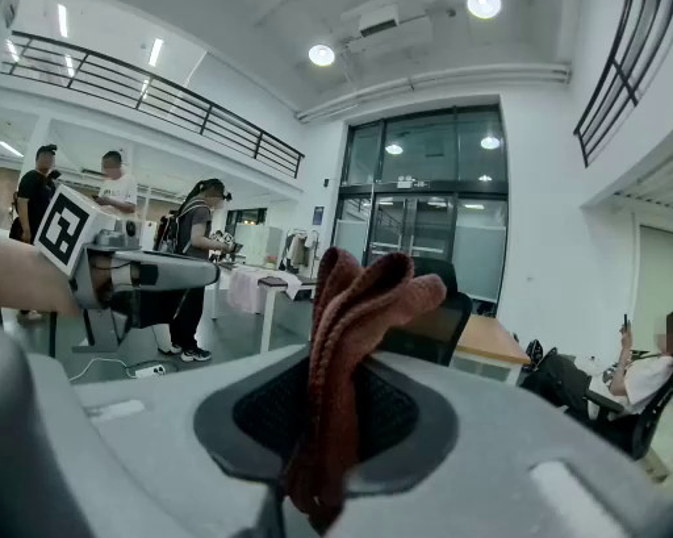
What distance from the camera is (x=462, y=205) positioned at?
3.09m

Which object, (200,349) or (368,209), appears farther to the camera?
(368,209)

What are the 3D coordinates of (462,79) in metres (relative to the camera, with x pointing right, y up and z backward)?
(2.442, 3.518, -2.428)

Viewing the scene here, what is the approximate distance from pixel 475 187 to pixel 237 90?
16.677ft

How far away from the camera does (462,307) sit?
0.88 meters

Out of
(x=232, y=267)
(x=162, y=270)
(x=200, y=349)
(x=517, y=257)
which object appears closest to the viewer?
(x=162, y=270)

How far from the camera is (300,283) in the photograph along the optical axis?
74.16 inches

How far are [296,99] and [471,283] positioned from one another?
565.1 cm

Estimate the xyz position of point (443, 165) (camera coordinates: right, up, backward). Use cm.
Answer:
(207.6, 195.0, -324.3)

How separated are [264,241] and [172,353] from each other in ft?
12.06

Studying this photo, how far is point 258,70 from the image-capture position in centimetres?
294.2

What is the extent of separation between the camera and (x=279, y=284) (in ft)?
5.57

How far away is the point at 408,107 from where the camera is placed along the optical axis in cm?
329.2

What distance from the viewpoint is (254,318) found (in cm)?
264.2

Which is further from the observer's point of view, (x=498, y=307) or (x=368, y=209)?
(x=368, y=209)

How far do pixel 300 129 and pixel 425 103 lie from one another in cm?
322.0

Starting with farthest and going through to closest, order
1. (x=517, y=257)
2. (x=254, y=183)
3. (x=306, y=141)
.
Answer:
1. (x=306, y=141)
2. (x=254, y=183)
3. (x=517, y=257)

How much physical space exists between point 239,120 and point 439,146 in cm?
412.8

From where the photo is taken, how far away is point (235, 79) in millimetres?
2807

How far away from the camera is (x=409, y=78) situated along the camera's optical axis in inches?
107.41

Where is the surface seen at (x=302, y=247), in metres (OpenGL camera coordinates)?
(-0.734, 0.454, -4.290)

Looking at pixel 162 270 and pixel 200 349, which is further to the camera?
pixel 200 349

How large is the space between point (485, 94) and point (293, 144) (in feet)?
14.71
